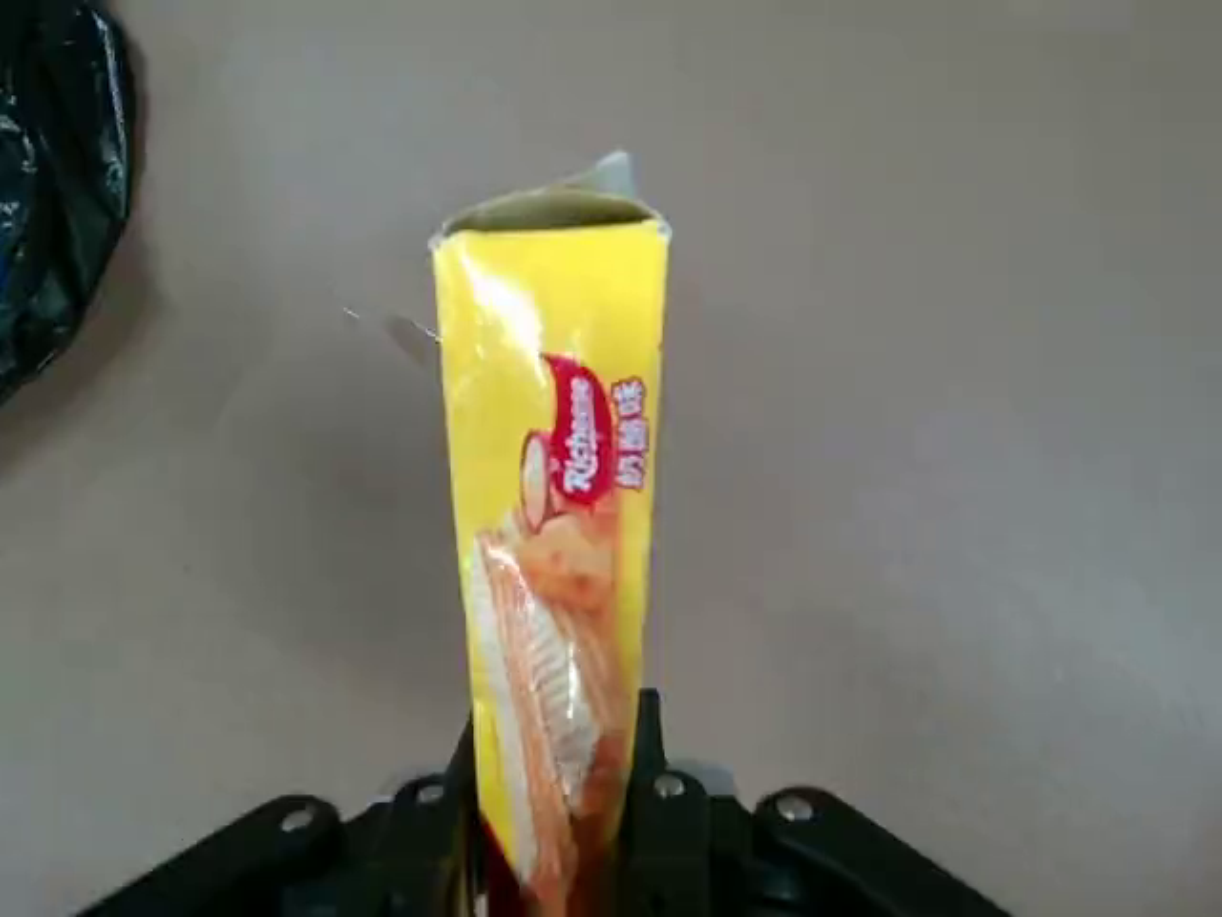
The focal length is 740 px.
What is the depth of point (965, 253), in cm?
44.1
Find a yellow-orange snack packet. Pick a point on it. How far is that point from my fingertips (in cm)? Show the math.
Where the fingertips would meet: at (573, 721), depth ≈ 15.6 cm
Yellow-orange snack packet: at (554, 272), depth ≈ 9.2 cm
Ahead = object depth - fingertip depth = 9.2 - 15.6 = -6.4 cm
Right of the fingertips ≈ 0.1 cm
Down from the fingertips ≈ -7.8 cm
Total distance = √(ahead² + right² + down²) = √((-6.4)² + 0.1² + (-7.8)²) = 10.1 cm
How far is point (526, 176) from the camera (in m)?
0.48
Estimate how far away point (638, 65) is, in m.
0.48
